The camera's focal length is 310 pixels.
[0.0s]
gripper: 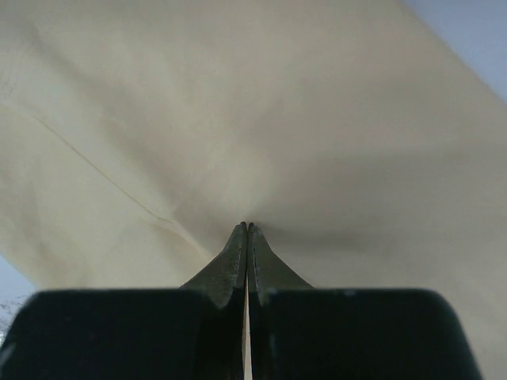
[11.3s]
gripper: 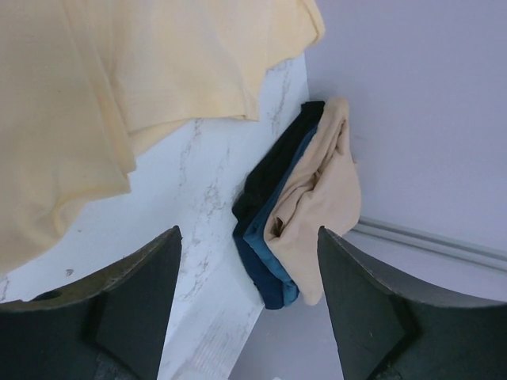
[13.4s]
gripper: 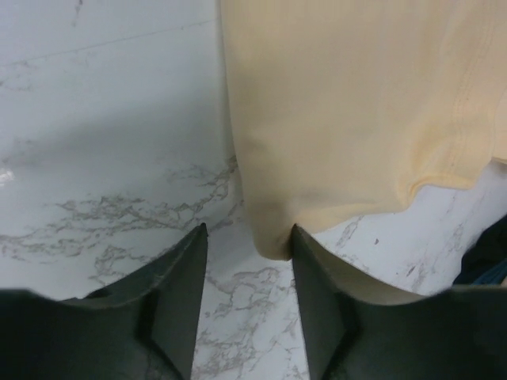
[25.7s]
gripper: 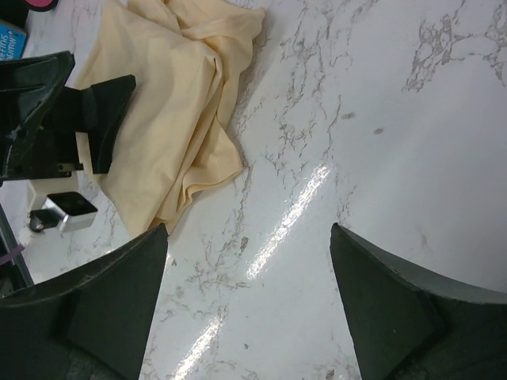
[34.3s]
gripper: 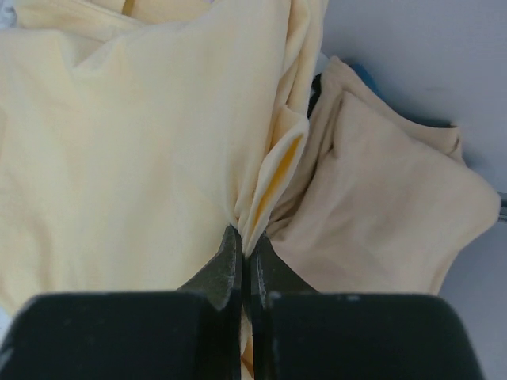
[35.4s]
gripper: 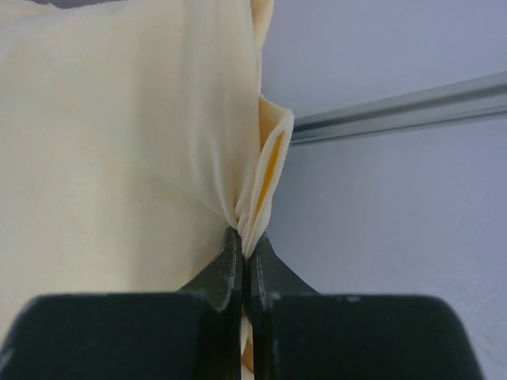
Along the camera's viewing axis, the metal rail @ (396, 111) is 311 mm out.
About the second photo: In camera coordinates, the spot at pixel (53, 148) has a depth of 171 mm.
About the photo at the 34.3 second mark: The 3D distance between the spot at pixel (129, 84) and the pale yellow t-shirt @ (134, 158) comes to 46 mm.
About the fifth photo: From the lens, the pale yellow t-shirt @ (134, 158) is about 194 mm away.
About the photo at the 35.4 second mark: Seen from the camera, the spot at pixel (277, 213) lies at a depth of 433 mm.
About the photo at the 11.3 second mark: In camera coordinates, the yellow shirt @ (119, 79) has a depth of 201 mm.
